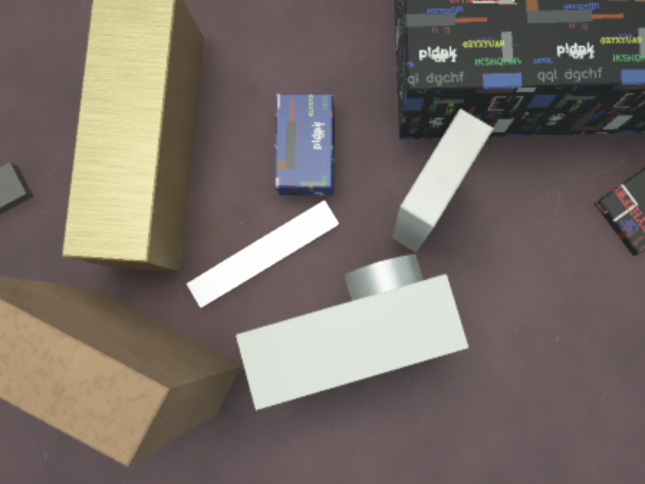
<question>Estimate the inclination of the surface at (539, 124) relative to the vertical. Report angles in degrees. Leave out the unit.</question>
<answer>0</answer>
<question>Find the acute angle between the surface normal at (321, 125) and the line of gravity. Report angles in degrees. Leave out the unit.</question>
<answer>0</answer>
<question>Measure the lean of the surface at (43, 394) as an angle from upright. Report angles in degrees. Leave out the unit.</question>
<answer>90</answer>
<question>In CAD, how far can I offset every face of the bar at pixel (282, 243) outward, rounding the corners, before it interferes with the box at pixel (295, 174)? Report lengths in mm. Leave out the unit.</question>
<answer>4</answer>
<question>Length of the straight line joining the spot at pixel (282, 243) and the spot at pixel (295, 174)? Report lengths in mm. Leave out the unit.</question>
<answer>40</answer>
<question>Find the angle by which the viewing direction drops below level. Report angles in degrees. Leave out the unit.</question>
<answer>82</answer>
